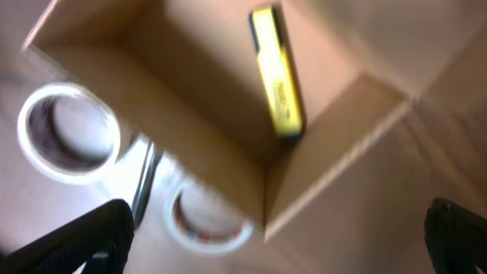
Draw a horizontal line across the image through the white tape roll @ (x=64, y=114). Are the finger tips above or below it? below
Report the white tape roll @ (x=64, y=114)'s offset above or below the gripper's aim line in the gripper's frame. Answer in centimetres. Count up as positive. -5.1
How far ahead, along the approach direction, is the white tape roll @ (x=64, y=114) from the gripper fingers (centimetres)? 18.8
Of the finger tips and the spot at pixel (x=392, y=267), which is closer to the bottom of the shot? the spot at pixel (x=392, y=267)
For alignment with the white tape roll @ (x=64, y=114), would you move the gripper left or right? left
